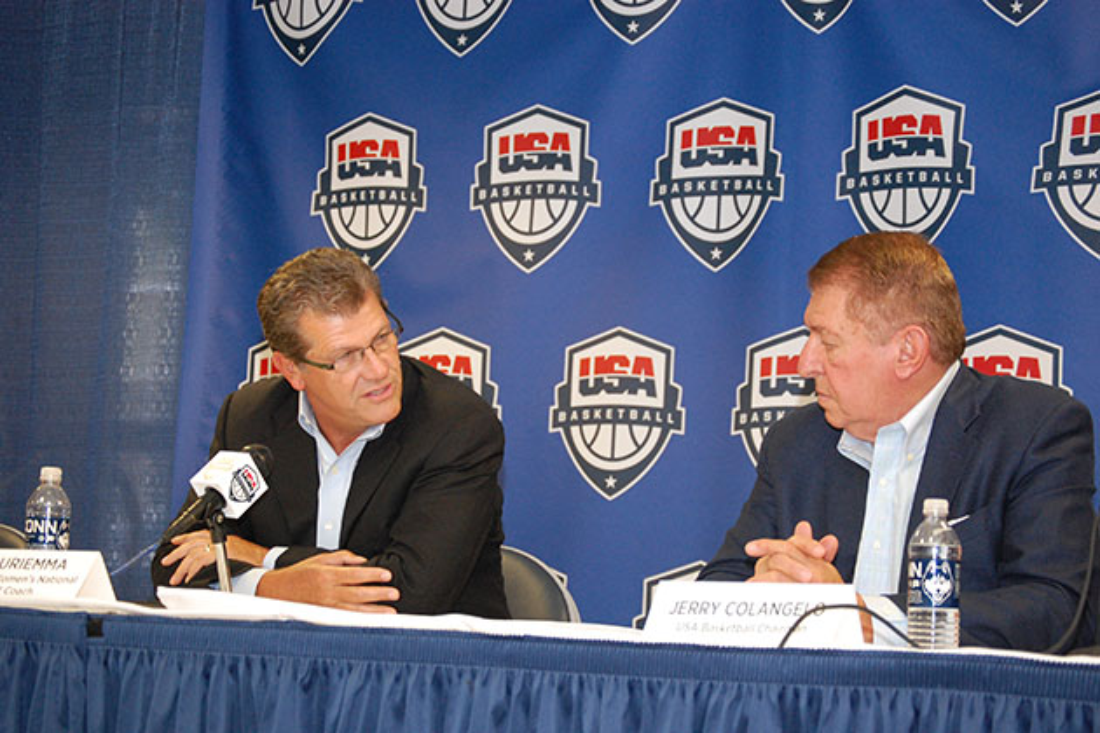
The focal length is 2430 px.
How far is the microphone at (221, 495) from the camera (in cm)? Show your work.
Edges: (161, 546), (263, 445)
True size across the view ≈ 29.2 cm
Apparent size = √((263 - 161)² + (546 - 445)²) = 144 px
Depth = focal length × true size / apparent size = 2430 × 29.2 / 144 = 492.8 cm
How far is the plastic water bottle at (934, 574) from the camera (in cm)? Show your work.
Edges: (933, 498), (933, 649)
True size across the view ≈ 27.2 cm
Apparent size = 649 - 498 = 151 px
Depth = focal length × true size / apparent size = 2430 × 27.2 / 151 = 437.7 cm
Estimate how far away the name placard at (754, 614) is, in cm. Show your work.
Edges: (648, 613), (861, 619)
True size across the view ≈ 32.6 cm
Apparent size = √((861 - 648)² + (619 - 613)²) = 213 px
Depth = focal length × true size / apparent size = 2430 × 32.6 / 213 = 371.9 cm
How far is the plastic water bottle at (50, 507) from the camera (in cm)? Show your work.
Edges: (50, 465), (46, 549)
True size across the view ≈ 22.7 cm
Apparent size = √((50 - 46)² + (549 - 465)²) = 84 px
Depth = focal length × true size / apparent size = 2430 × 22.7 / 84 = 656.7 cm
